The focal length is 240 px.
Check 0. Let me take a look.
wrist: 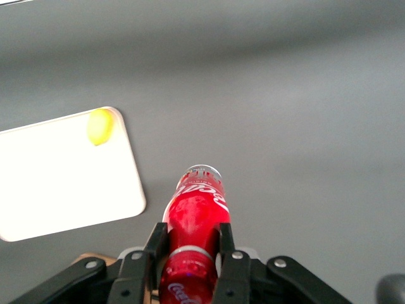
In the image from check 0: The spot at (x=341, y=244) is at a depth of twenty-four inches.
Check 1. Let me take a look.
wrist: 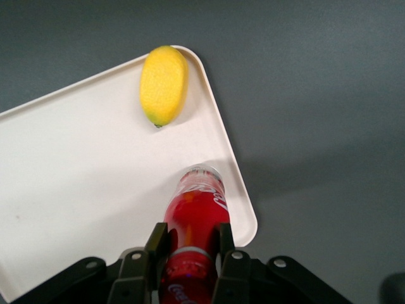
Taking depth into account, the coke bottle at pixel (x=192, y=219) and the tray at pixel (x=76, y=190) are nine inches apart.
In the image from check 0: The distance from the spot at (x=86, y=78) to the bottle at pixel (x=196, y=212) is twenty inches.
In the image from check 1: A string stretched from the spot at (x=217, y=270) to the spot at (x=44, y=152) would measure eleven inches.
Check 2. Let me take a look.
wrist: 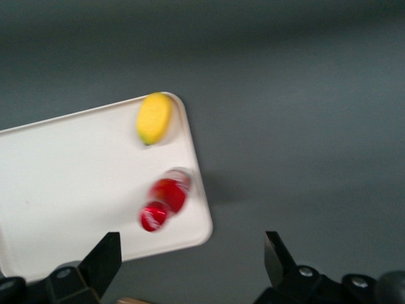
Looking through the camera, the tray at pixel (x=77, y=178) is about sixteen inches away.
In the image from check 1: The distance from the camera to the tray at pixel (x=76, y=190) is twelve inches.
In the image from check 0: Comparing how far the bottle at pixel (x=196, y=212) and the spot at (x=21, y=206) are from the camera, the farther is the spot at (x=21, y=206).
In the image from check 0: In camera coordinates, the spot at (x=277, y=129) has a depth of twenty-two inches.
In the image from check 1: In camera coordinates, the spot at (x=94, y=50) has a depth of eleven inches.
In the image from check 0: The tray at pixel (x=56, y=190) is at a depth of twenty-three inches.
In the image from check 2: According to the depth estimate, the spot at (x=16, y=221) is seventeen inches from the camera.
